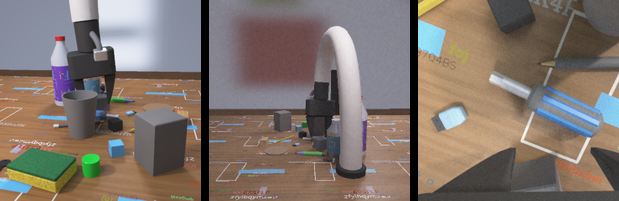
The camera is separated from the block seen at <536, 176> by fifteen centimetres.
The estimated depth of the plug seen at <449, 118> from the camera is seventeen centimetres.
From the look of it, the screwdriver seen at <554, 106> is fourteen centimetres from the camera.
From the block seen at <536, 176> to the screwdriver seen at <554, 106> it is six centimetres.
The estimated depth of the spot at <446, 1> from the camera is sixteen centimetres.
Ranking the spot at <610, 17> and the spot at <554, 67> by depth, the farther comes out as the spot at <554, 67>.
The spot at <512, 99> sits seventeen centimetres from the camera.
